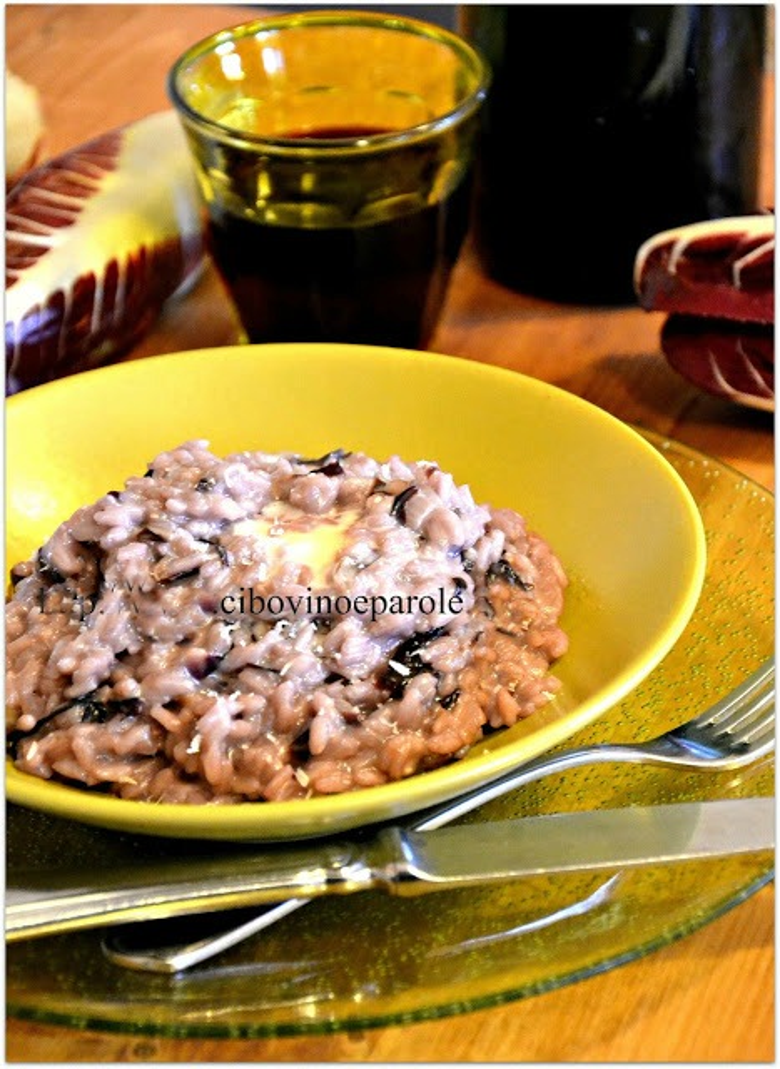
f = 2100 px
[request] Tell me how wide the red wine located at (343,271) is. Give it in cm. Digits only.
[reply] 6.6
[request] From the camera, how far is the melted cheese? Give it in cm. Digits only.
[reply] 47.1
[request] What's the camera's distance to the red wine located at (343,271)? Give it in cm. Digits only.
[reply] 59.3
